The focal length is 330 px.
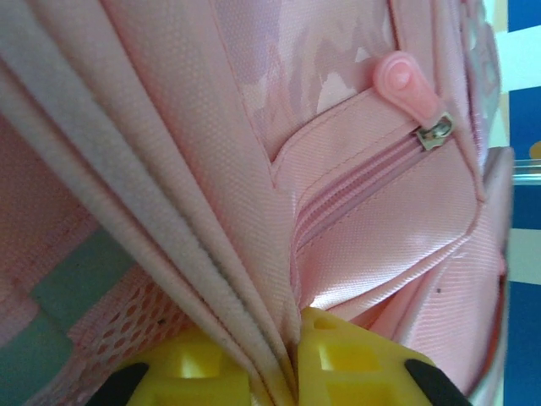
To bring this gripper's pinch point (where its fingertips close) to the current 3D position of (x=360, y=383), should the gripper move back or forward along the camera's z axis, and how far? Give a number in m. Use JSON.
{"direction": "back", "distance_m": 0.035}

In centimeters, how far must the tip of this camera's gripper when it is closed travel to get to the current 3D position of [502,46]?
51.9

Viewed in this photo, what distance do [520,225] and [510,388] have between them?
31.9 cm

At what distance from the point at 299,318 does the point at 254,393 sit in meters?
0.019

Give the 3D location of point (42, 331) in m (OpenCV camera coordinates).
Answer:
(-0.047, 0.027, 0.068)

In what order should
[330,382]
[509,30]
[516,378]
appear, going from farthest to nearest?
[516,378]
[509,30]
[330,382]

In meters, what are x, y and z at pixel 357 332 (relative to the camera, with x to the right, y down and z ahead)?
(0.020, 0.030, 0.075)

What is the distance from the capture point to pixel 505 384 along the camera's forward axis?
0.624 metres

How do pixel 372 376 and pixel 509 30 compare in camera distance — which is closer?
pixel 372 376

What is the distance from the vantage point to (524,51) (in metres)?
0.435

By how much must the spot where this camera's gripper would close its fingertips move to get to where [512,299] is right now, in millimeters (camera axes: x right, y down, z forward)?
(483, 160, 565)

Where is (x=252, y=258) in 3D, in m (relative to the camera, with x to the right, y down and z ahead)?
(-0.004, 0.011, 0.068)

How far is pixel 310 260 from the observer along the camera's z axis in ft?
0.351

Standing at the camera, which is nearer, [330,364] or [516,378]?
[330,364]

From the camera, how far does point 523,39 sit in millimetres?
419

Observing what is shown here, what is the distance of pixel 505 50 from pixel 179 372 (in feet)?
1.816

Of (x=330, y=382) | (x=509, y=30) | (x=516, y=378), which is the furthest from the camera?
(x=516, y=378)

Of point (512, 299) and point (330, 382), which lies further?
point (512, 299)

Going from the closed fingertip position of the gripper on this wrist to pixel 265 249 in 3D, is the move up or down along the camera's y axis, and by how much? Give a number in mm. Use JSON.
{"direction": "up", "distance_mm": 25}

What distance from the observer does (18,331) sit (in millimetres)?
66

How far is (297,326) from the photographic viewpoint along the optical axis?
75 millimetres

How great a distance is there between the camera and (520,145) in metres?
0.639

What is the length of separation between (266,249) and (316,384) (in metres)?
0.027

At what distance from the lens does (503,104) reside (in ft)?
1.769

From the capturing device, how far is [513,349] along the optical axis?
633 millimetres

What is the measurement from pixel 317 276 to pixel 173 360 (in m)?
0.054
